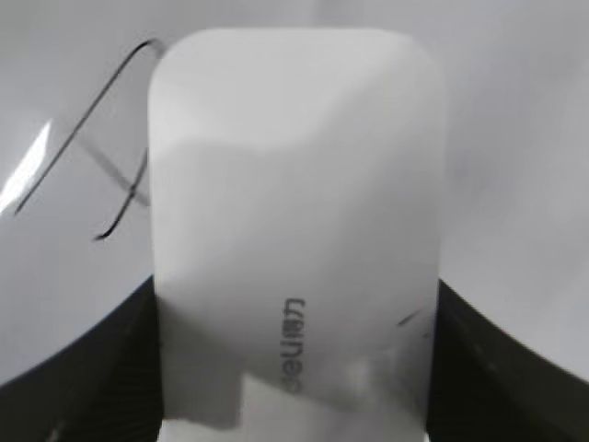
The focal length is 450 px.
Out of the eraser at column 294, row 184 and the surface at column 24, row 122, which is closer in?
The eraser at column 294, row 184 is closest.
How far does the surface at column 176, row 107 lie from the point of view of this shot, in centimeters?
Estimated at 9.3 cm.
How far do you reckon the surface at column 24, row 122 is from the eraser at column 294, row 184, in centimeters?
20.9 cm
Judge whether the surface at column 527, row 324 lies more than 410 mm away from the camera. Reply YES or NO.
NO
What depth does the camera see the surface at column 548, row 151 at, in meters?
Somewhere near 0.237 m.
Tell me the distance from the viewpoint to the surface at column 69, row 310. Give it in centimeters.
Around 24.7 cm.
